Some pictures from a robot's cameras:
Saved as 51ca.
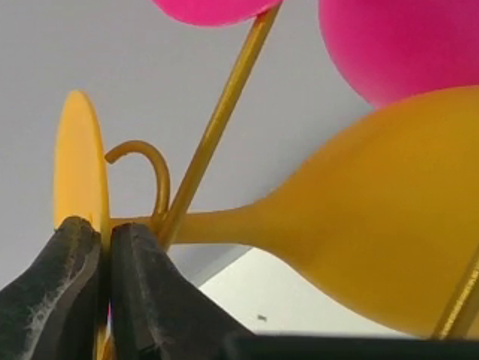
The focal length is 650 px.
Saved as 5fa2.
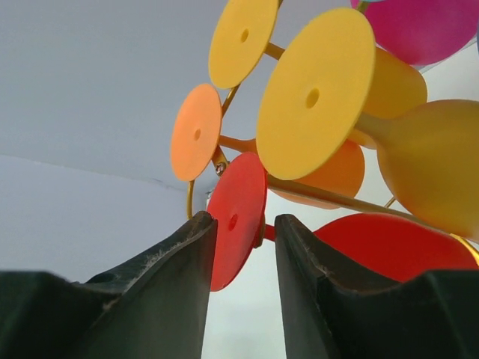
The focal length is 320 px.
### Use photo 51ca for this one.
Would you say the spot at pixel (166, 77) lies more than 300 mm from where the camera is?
yep

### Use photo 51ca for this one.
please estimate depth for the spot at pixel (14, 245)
The depth is 625 mm.

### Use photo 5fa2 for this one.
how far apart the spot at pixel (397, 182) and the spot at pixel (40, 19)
I'd say 533 mm.

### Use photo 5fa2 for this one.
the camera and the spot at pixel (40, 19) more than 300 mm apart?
yep

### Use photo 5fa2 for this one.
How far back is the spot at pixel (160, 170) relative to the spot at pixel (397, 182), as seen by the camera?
The spot at pixel (160, 170) sits 801 mm further back.

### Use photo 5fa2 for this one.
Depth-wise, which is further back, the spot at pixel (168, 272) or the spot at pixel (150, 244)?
Farther: the spot at pixel (150, 244)

